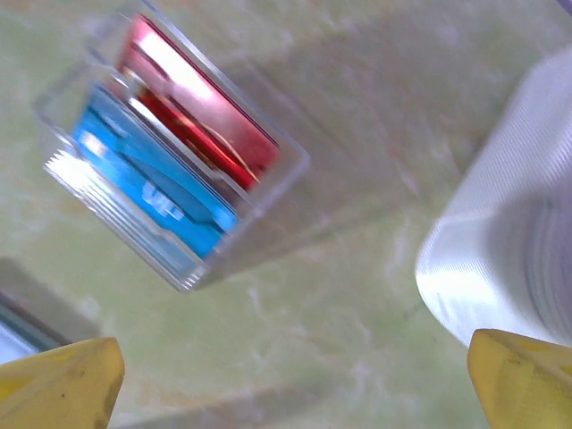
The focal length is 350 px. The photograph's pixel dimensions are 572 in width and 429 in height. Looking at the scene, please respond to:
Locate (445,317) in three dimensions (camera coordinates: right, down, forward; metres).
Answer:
(0.099, 0.065, 0.219)

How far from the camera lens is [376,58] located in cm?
25.0

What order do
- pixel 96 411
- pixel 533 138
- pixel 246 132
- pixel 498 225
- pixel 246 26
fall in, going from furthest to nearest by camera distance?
pixel 246 26, pixel 533 138, pixel 498 225, pixel 246 132, pixel 96 411

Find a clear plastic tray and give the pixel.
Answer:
(207, 166)

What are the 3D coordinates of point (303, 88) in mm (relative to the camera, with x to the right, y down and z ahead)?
(10, -85, 232)

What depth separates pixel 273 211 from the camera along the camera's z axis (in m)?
0.213

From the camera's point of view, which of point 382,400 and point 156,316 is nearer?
point 156,316

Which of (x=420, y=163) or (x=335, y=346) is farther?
(x=420, y=163)

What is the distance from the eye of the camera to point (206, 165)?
0.155m

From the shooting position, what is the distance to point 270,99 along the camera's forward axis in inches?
8.85

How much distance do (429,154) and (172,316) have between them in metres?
0.200

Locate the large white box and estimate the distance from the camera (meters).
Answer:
(500, 259), 0.168 meters

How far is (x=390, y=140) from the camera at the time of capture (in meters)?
0.241

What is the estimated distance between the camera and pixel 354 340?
0.212 m

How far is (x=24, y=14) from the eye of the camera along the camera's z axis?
0.645ft

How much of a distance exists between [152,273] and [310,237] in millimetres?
94

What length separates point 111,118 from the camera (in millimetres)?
157

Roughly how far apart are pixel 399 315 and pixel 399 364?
1.15 inches

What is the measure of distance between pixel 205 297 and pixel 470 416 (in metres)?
0.186
